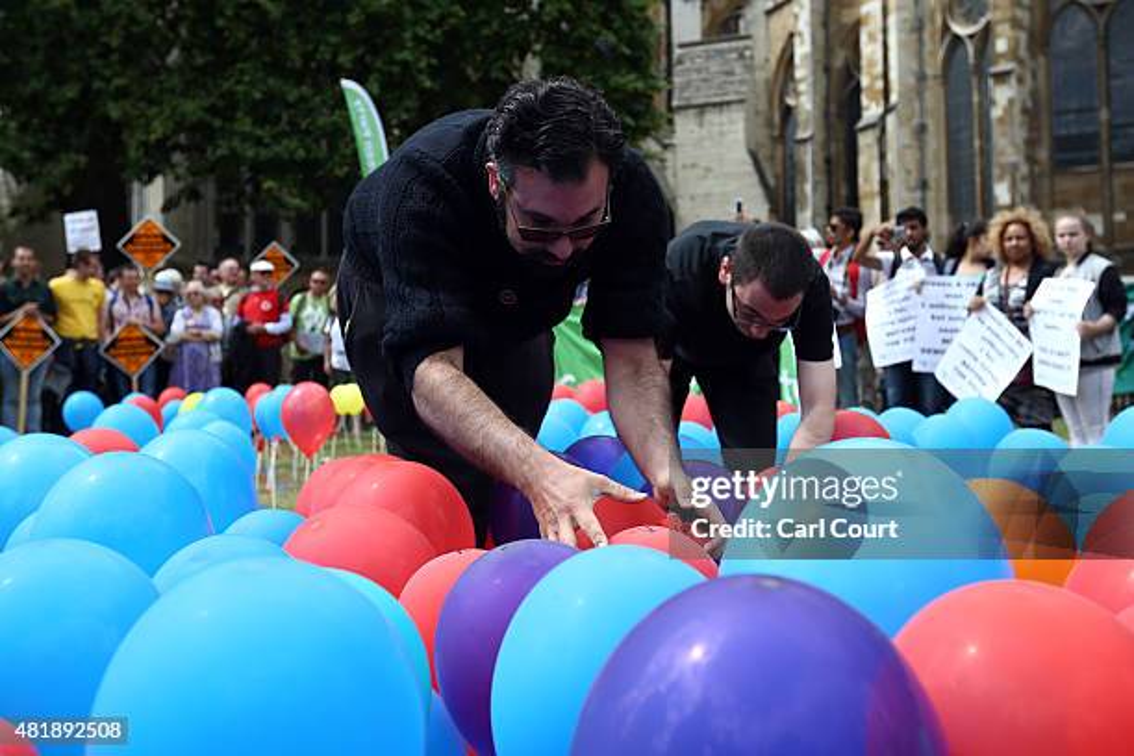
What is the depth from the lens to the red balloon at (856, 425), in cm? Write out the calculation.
Edge pixels: (831, 438), (889, 435)
Real span parallel to the image plane ≈ 25.7 cm
Span in pixels = sqrt((889 - 831)^2 + (438 - 435)^2) = 58 px
Focal length ≈ 1320 px
Distance from the camera = focal length * real span / span in pixels = 1320 * 25.7 / 58 = 584.9 cm
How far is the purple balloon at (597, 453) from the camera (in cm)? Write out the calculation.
Edge pixels: (563, 453), (623, 453)
Real span parallel to the image plane ≈ 20.8 cm
Span in pixels = 623 - 563 = 60 px
Distance from the camera = focal length * real span / span in pixels = 1320 * 20.8 / 60 = 457.6 cm
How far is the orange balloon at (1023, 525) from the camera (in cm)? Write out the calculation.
Edge pixels: (1006, 479), (1058, 585)
Real span parallel to the image plane ≈ 31.4 cm
Span in pixels = sqrt((1058 - 1006)^2 + (585 - 479)^2) = 118 px
Distance from the camera = focal length * real span / span in pixels = 1320 * 31.4 / 118 = 351.3 cm
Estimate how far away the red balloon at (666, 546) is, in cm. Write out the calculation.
Edge pixels: (613, 535), (718, 574)
Real span parallel to the image plane ≈ 24.6 cm
Span in pixels = sqrt((718 - 613)^2 + (574 - 535)^2) = 112 px
Distance from the camera = focal length * real span / span in pixels = 1320 * 24.6 / 112 = 289.9 cm
